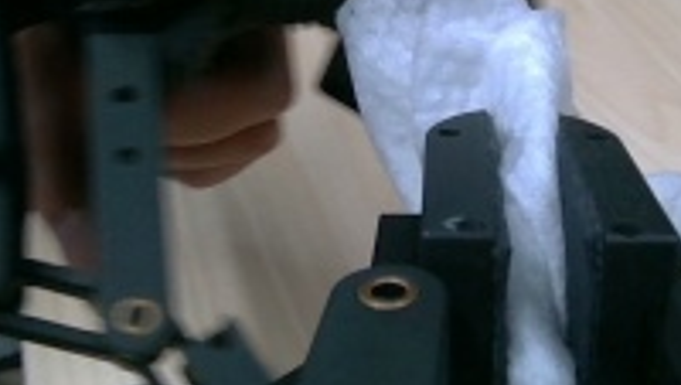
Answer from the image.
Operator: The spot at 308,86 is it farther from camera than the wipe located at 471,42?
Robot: yep
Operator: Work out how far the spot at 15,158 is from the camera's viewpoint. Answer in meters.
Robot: 0.116
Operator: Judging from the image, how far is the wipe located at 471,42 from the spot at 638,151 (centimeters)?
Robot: 18.0
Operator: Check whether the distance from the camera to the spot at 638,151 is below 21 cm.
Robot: nope
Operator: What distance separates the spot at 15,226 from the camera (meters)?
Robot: 0.112
